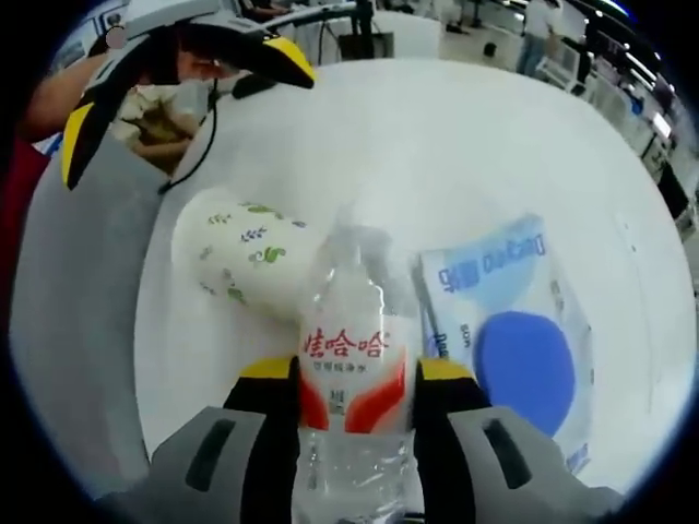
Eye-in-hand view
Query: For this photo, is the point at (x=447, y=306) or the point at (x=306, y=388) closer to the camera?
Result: The point at (x=306, y=388)
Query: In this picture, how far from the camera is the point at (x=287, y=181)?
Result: 19.7 centimeters
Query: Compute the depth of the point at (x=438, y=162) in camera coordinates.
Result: 19.2 centimeters
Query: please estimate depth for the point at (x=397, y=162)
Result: 19.6 centimeters
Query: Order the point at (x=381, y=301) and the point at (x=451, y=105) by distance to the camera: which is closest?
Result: The point at (x=381, y=301)
